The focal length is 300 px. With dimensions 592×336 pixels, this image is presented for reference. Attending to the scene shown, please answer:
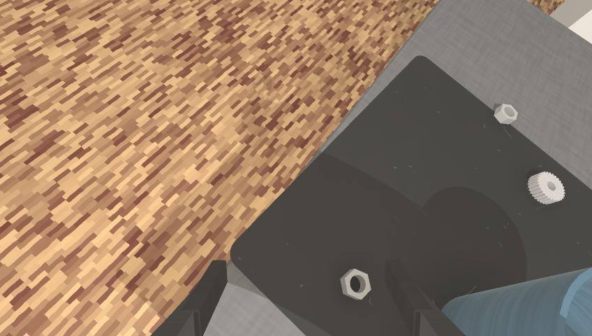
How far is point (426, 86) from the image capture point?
11.03 inches

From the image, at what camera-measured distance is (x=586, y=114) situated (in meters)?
0.315

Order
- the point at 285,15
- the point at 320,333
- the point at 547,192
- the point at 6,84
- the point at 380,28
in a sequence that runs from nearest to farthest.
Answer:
the point at 320,333, the point at 547,192, the point at 6,84, the point at 285,15, the point at 380,28

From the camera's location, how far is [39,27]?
1017mm

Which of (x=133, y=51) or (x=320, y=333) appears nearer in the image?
(x=320, y=333)

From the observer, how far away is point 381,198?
225 mm

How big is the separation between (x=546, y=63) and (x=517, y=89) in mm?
69

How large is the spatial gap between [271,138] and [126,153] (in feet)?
1.492

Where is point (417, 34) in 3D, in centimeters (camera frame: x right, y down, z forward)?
(12.5, -13.7, 30.7)

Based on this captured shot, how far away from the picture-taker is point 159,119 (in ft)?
3.220

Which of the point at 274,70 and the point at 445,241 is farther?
the point at 274,70

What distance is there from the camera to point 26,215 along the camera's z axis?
80.0cm

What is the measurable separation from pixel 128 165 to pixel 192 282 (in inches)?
15.73

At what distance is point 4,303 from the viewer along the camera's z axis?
0.721 m

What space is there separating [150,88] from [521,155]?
1.053 metres

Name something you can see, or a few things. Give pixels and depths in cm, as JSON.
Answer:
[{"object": "gear", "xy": [546, 187], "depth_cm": 25.1}, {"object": "nut", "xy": [363, 284], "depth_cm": 19.4}]

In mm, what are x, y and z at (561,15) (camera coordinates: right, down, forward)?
(1152, -662, 1302)

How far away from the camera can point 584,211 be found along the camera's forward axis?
262mm
